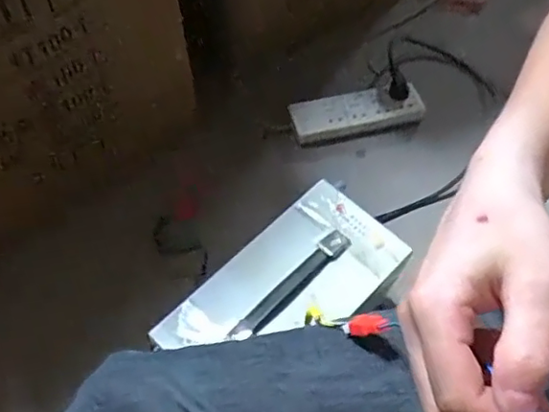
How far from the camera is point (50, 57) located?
0.680 m

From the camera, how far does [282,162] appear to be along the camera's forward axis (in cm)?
99.5

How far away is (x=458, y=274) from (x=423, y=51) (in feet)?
3.365

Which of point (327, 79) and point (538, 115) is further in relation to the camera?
point (327, 79)

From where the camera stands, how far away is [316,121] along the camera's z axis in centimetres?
101.2

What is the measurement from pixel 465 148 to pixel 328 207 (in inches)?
15.36

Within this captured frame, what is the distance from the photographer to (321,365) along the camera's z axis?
0.402 metres

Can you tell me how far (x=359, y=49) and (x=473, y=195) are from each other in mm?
1019

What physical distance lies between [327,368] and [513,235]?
0.210m

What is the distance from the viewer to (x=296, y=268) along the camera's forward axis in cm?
70.5

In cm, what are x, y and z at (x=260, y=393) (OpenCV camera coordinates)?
(-0.9, 12.3, 39.1)

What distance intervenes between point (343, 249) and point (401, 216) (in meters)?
0.240

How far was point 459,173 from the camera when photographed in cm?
99.0

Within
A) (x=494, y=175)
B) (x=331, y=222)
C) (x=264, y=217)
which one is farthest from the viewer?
(x=264, y=217)

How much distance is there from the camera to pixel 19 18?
0.592 m

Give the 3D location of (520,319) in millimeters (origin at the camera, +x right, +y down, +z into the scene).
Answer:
(85, 39, 209)

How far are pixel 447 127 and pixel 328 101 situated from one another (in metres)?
0.218

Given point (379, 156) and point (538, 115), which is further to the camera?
point (379, 156)

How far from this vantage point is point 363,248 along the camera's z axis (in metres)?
0.734

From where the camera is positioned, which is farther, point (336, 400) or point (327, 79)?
point (327, 79)

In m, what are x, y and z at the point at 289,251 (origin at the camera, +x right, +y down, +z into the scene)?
(0.018, 0.055, 0.717)

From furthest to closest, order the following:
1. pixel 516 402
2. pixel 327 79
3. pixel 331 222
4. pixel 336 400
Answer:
pixel 327 79, pixel 331 222, pixel 336 400, pixel 516 402

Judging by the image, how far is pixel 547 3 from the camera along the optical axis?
145.4cm
